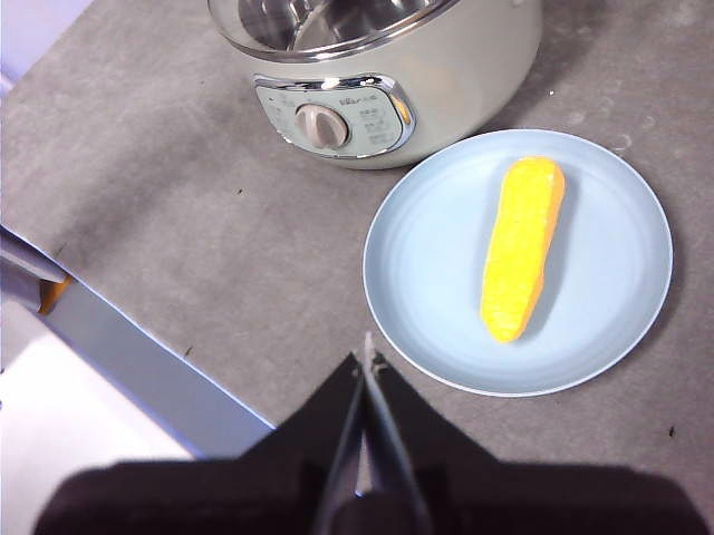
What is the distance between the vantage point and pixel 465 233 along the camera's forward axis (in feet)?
1.238

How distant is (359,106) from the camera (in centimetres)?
33.9

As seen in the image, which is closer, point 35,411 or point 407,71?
point 407,71

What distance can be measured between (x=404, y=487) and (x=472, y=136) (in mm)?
375

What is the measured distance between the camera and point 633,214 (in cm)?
33.5

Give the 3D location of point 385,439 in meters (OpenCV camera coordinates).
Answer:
(0.004, 0.033, 0.095)

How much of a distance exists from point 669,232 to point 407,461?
12.76 inches

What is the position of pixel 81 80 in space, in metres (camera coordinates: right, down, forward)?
(-0.371, -0.242, 0.660)

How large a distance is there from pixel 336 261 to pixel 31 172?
17.14 inches

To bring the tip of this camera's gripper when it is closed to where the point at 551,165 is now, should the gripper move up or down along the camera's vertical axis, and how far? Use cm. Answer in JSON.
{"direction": "up", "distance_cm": 9.7}

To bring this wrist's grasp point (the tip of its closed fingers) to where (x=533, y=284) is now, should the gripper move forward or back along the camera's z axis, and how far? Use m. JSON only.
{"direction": "forward", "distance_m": 0.189}

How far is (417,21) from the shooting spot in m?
0.303

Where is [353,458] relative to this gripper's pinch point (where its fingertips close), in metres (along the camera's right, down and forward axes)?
(-0.004, 0.013, -0.011)

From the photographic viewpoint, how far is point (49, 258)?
20.66 inches

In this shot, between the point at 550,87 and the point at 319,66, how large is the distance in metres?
0.204

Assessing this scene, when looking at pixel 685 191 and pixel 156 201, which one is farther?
pixel 156 201

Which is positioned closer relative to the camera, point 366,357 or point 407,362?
point 366,357

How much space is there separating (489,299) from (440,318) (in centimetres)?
4.6

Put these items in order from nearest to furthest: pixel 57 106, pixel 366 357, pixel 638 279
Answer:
pixel 366 357, pixel 638 279, pixel 57 106

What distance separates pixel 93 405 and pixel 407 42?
1.271 ft

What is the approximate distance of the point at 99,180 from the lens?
0.554 meters

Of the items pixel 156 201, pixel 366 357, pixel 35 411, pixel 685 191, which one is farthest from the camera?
pixel 156 201

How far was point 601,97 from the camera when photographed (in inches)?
15.58

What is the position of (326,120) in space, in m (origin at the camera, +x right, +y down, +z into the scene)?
(-0.028, -0.101, 0.351)

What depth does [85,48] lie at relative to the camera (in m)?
0.695

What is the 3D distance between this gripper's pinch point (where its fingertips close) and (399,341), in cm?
22.5

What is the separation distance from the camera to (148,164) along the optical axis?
1.772ft
